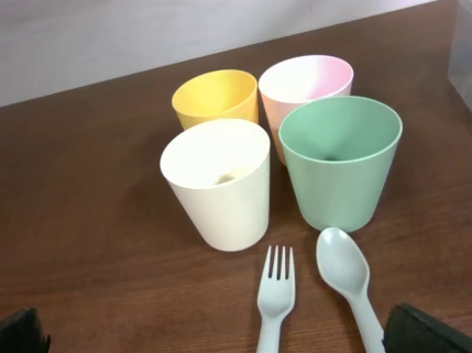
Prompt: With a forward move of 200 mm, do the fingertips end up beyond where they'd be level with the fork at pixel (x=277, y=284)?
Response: yep

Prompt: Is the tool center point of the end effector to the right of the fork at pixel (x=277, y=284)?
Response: nope

